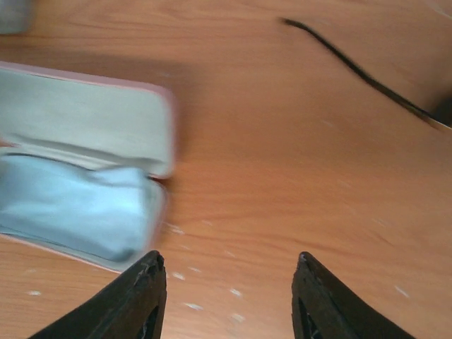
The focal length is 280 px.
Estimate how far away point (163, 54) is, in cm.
23.8
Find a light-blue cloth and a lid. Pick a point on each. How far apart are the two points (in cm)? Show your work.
Light-blue cloth: at (66, 205), depth ≈ 21.1 cm
Lid: at (90, 121), depth ≈ 22.1 cm
Offset across the image ≈ 6.7 cm
Depth offset = 22.1 - 21.1 = 1.0 cm
Straight-line distance = √(offset across the image² + depth offset²) = √(6.7² + 1.0²) = 6.8 cm
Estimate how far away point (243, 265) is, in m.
0.207
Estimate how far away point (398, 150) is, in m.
0.201
